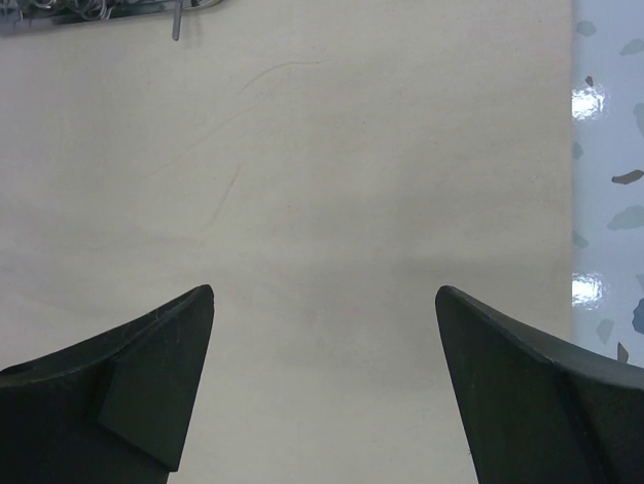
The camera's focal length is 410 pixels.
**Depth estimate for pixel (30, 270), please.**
That's 14 inches.

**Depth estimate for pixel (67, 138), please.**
That's 12 inches.

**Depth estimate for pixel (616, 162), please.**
That's 8 inches.

